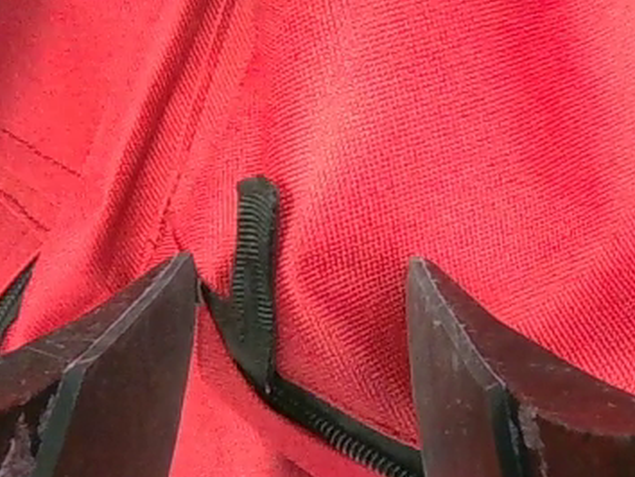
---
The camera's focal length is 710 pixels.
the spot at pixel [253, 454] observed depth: 194 mm
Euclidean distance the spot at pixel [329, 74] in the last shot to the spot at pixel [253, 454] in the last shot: 104 mm
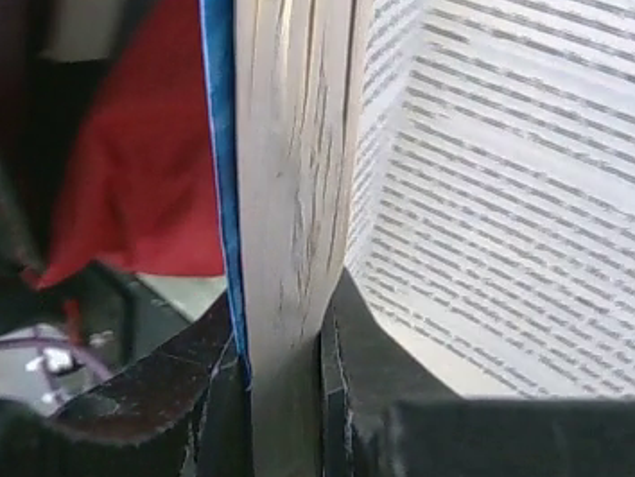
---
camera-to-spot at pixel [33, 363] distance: 586 mm
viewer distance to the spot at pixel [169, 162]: 289 mm
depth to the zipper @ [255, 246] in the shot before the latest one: 150 mm
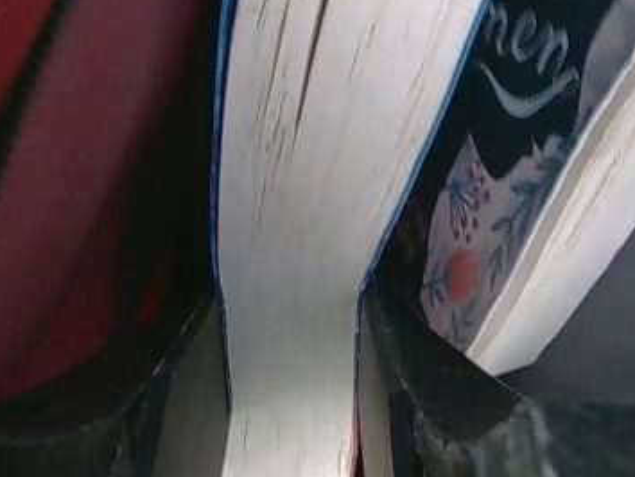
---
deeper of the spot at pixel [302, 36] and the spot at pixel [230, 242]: The spot at pixel [230, 242]
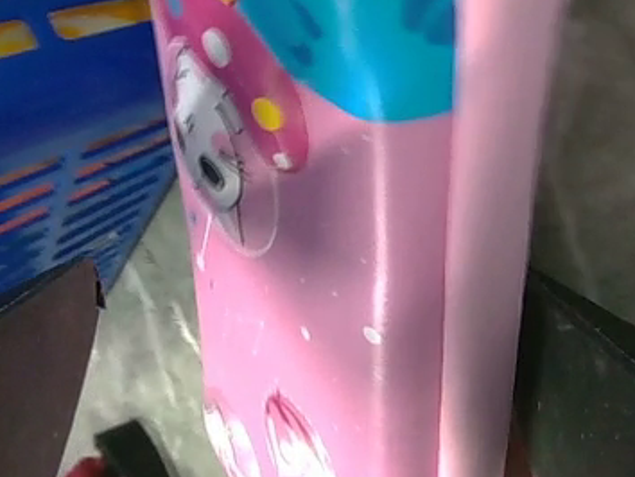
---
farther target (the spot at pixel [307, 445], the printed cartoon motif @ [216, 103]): The spot at pixel [307, 445]
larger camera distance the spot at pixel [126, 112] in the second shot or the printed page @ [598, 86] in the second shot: The spot at pixel [126, 112] in the second shot
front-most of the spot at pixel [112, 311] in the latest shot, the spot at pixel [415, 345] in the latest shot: The spot at pixel [415, 345] in the latest shot
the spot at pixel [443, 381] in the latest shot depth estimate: 116 mm
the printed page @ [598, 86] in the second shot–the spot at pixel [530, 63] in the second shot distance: 23 mm
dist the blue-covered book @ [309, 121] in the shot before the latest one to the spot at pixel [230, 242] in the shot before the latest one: 26 mm
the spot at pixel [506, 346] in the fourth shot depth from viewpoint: 114 mm
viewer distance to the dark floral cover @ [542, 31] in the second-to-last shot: 113 mm
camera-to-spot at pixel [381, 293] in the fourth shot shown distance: 108 mm
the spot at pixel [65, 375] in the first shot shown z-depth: 86 mm
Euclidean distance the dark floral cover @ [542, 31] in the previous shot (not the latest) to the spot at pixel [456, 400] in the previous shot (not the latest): 66 mm
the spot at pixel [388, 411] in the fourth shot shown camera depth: 120 mm
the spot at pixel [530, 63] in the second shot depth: 222 mm
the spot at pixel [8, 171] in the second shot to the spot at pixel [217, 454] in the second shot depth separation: 168 mm
